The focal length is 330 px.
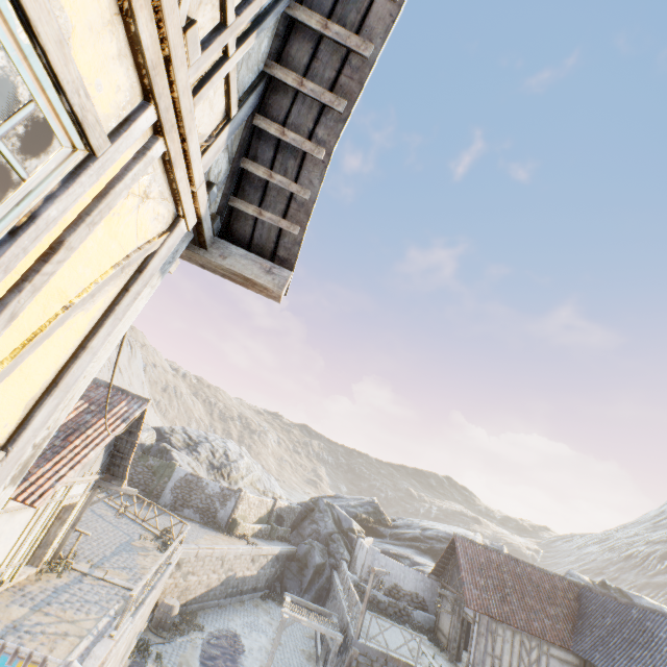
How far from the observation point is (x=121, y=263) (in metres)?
2.07

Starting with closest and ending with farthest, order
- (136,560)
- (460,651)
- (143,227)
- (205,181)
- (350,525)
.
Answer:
(143,227)
(205,181)
(136,560)
(460,651)
(350,525)

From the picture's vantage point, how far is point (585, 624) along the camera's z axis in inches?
691

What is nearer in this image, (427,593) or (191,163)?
(191,163)

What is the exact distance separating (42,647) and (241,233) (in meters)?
11.4

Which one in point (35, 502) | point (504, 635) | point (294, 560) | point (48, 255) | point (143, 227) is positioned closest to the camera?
point (48, 255)

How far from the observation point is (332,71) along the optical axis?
2.76 metres

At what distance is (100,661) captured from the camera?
26.4ft

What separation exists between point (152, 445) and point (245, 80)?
3615 centimetres

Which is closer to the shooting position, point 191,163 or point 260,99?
point 191,163

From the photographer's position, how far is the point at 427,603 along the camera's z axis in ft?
72.6

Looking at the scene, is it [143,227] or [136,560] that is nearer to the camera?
[143,227]

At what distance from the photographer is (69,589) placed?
10.7 meters

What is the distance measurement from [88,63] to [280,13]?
6.11ft

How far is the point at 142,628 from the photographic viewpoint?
51.3ft

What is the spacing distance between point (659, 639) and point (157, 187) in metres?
24.5

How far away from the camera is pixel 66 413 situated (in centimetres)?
224

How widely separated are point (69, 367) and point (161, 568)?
1572 centimetres

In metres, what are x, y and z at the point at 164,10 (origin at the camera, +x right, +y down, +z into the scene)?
(-0.73, -1.40, 1.45)

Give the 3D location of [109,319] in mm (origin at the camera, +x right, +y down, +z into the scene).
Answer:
(-1448, -91, 2160)

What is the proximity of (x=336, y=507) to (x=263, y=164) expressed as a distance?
37459 millimetres

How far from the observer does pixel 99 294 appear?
6.66 feet

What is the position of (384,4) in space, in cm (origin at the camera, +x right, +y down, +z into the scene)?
(40, -259, 263)
